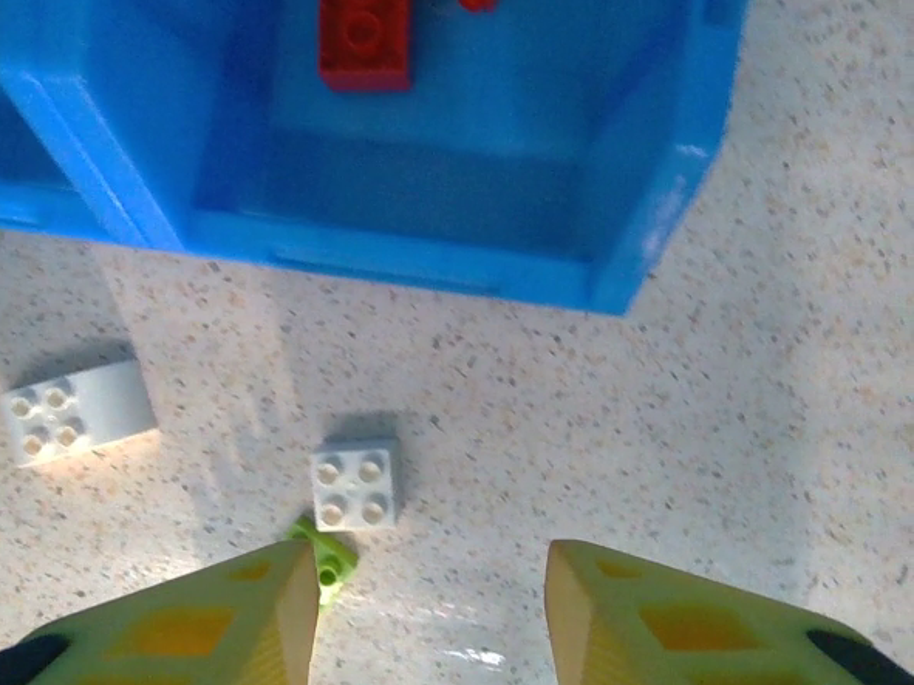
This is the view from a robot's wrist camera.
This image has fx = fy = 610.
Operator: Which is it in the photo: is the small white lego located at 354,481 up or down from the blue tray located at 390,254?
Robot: down
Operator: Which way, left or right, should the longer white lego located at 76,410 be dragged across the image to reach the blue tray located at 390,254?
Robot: right
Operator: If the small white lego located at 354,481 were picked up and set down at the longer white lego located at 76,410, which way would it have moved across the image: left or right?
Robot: left
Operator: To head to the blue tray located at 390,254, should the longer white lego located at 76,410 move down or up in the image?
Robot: up
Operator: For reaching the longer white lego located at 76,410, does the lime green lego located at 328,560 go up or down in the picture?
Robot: up
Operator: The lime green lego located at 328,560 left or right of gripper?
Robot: left
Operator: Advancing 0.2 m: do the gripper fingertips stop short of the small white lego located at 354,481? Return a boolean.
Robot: false
